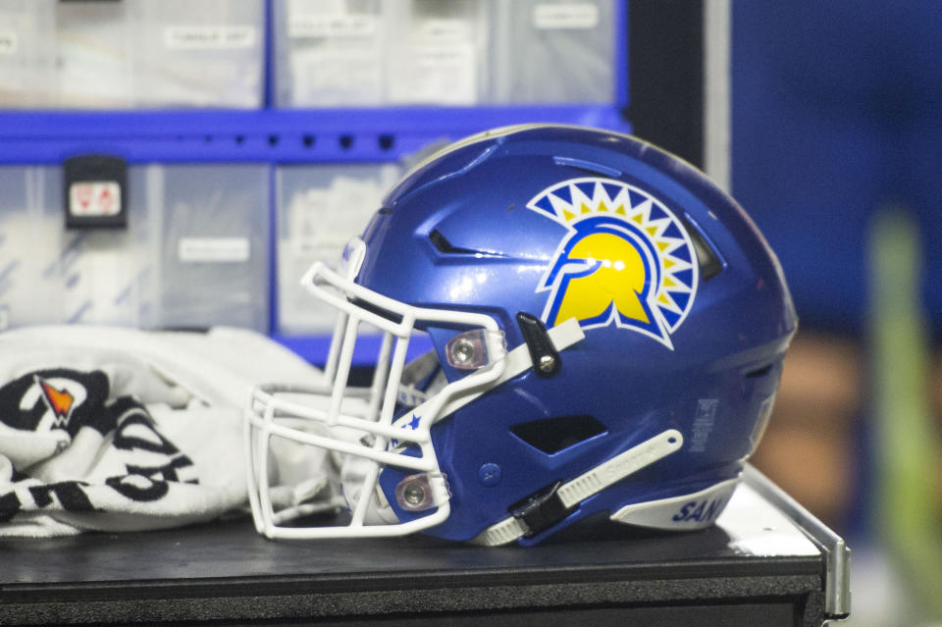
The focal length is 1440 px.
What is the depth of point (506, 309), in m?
0.864
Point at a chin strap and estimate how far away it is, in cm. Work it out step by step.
Pixel: (577, 490)
Opposite edges: (473, 543), (681, 435)
Size in pixels = sqrt((681 - 473)^2 + (543 - 435)^2) = 234 px
Actual size ≈ 14.2 cm
Distance = focal length * actual size / size in pixels = 1440 * 14.2 / 234 = 87.4 cm
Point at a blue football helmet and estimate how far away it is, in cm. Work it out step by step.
Pixel: (533, 348)
Opposite edges: (250, 462), (772, 254)
Size in pixels = sqrt((772 - 250)^2 + (462 - 254)^2) = 562 px
Actual size ≈ 34.3 cm
Distance = focal length * actual size / size in pixels = 1440 * 34.3 / 562 = 87.9 cm
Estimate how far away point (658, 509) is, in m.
0.886
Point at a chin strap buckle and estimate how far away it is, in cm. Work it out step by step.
Pixel: (542, 509)
Opposite edges: (518, 521), (561, 498)
Size in pixels = sqrt((561 - 518)^2 + (521 - 498)^2) = 49 px
Actual size ≈ 3.0 cm
Distance = focal length * actual size / size in pixels = 1440 * 3.0 / 49 = 88.2 cm
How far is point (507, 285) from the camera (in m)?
0.865
